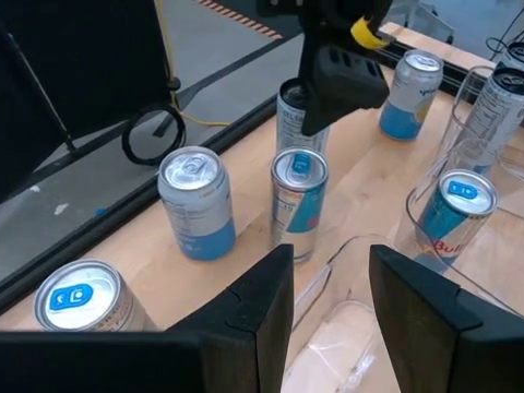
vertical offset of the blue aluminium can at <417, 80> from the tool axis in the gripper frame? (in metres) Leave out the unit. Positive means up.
0.045

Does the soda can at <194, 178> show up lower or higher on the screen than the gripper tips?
Higher

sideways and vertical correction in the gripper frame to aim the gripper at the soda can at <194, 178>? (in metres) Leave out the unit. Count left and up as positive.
[0.109, -0.034]

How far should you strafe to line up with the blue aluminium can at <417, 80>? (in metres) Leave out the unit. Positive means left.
-0.140

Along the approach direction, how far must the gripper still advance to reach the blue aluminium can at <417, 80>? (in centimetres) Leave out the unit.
40.5

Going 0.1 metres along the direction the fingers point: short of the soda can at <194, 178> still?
Yes

